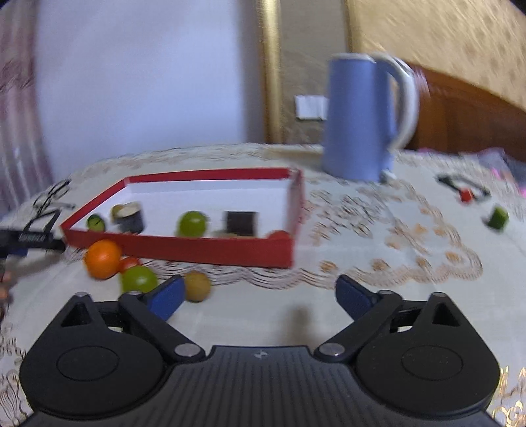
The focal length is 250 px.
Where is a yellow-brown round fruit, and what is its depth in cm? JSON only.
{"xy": [197, 285], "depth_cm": 18.5}
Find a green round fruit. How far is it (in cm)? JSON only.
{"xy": [140, 279], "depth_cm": 18.0}
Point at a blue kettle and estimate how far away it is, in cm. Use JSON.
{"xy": [361, 118], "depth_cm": 36.5}
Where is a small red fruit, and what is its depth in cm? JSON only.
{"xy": [128, 262], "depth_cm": 20.7}
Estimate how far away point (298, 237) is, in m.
0.271
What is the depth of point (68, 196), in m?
0.466
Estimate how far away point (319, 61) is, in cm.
78.3
